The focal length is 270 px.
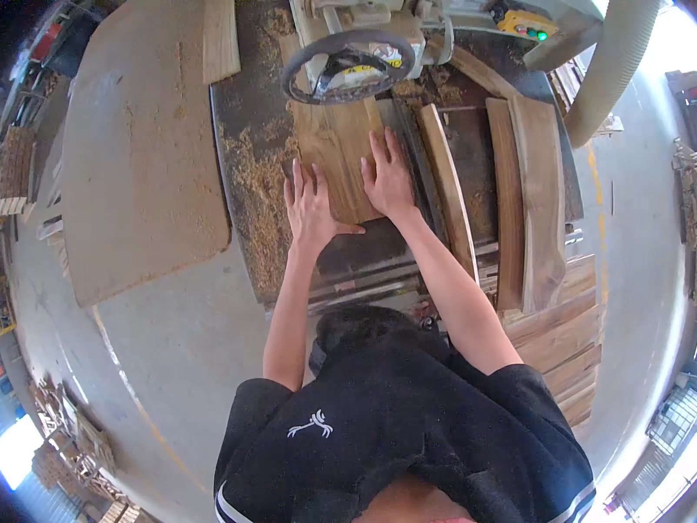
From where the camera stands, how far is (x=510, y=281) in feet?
1.770

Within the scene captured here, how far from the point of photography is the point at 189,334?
172.3cm

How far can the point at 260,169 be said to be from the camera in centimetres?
52.6

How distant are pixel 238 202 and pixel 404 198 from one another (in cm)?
34.7

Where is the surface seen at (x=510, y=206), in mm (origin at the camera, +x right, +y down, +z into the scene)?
(361, -128, 511)

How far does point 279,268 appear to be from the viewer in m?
0.560

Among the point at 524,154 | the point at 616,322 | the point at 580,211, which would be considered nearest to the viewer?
the point at 524,154

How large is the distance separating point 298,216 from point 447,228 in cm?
29.3

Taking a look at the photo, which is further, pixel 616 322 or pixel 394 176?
pixel 616 322

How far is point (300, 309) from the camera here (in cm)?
45.5

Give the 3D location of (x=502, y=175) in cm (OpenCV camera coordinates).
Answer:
(33.8, -19.8, 50.3)

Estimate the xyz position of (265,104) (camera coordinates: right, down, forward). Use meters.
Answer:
(-0.190, -0.353, 0.503)

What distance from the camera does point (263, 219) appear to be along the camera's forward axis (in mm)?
541

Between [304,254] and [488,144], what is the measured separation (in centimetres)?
48.3

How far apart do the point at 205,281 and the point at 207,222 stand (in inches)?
55.08

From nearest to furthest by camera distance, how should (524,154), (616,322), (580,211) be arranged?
(524,154), (580,211), (616,322)

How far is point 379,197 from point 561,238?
461 mm

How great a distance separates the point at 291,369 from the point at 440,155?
478 millimetres

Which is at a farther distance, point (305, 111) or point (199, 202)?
point (199, 202)

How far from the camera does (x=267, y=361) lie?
41.6cm

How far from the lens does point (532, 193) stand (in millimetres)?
469

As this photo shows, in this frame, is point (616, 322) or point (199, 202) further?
point (616, 322)

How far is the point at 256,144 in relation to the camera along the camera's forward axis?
0.515 metres
